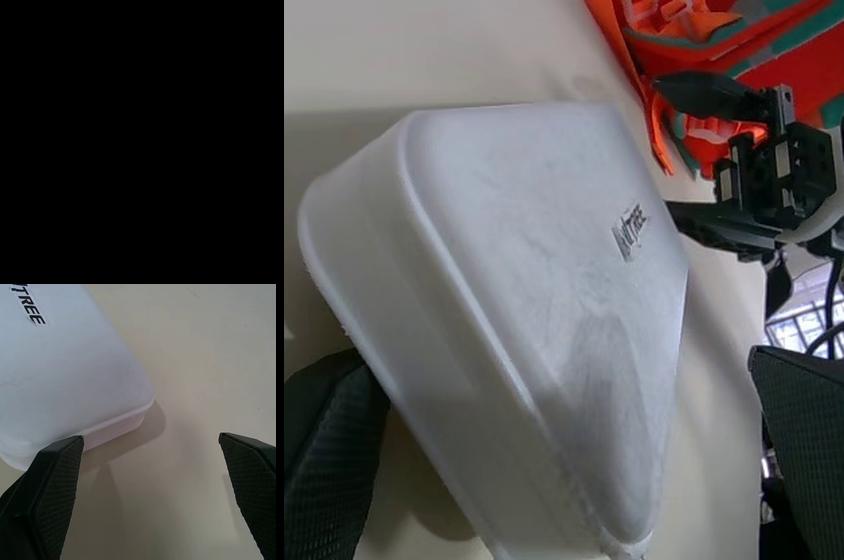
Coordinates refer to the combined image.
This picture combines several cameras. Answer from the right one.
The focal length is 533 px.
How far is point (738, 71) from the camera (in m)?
0.39
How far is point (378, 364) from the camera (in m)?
0.08
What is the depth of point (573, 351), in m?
0.09
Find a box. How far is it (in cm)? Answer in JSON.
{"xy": [506, 294], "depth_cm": 7.6}
